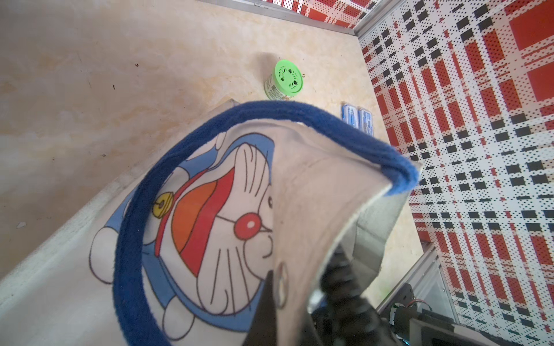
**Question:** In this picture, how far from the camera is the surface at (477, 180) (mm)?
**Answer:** 545 mm from the camera.

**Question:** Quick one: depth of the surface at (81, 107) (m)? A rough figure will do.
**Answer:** That's 0.26 m.

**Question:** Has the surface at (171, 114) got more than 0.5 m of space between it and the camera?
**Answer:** No

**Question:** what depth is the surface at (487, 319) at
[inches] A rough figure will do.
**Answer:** Somewhere near 24 in.

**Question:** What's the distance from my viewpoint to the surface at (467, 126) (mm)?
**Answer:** 537 mm.

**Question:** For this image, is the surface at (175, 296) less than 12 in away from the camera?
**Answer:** Yes

